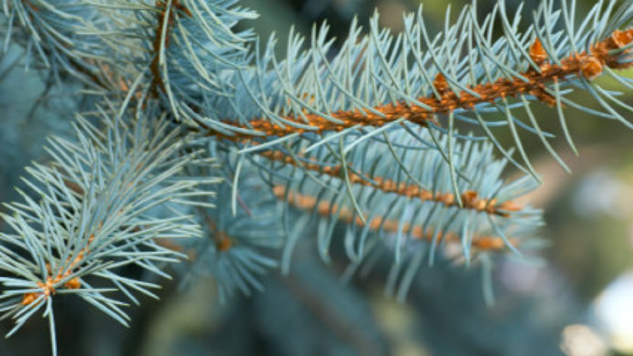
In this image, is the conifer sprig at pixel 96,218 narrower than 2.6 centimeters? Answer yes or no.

No.

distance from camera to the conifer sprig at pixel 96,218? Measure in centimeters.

28.9

